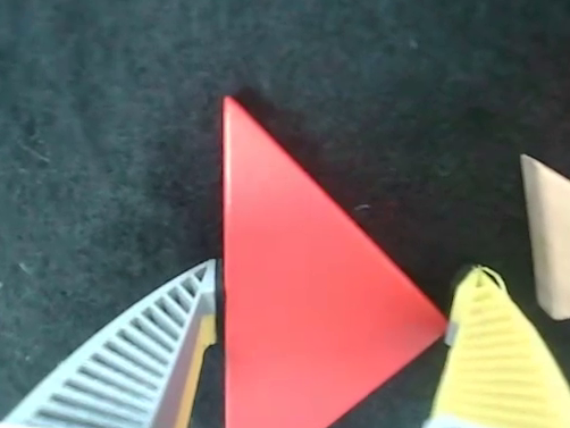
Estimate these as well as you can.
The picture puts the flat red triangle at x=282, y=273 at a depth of 10.9cm.
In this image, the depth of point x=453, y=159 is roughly 10.5cm.
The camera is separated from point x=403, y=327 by 11.3cm.
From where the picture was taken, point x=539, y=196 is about 10.6cm away.
